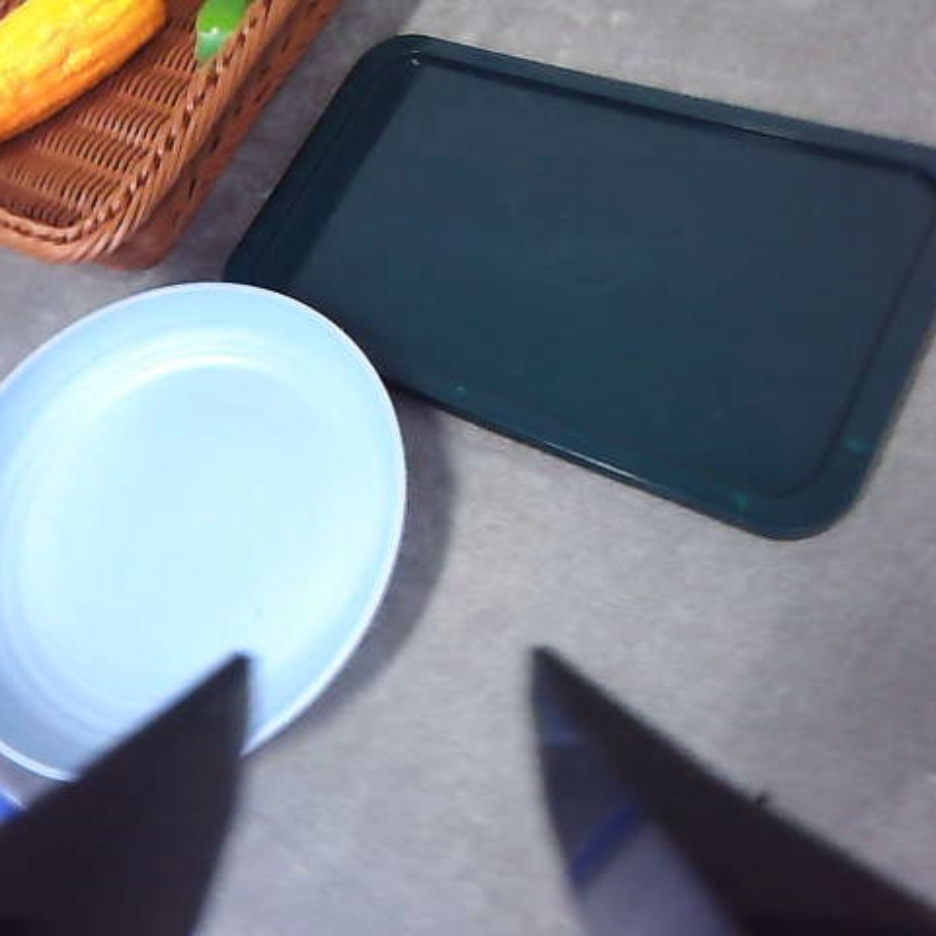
whats the distance gripper tips -> the black tray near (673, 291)
Approximately 25.3 centimetres
Q: how far are the fingertips from the light-blue plate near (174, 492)?
Approximately 26.1 centimetres
Along the approach vector, what's the offset from the TCP to the basket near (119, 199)?
Approximately 26.4 centimetres
How far up or down in the gripper frame must the TCP shift to be aligned with the basket?
4.3 centimetres up
What left-right shift would put the TCP in line with the basket?
10.8 centimetres left
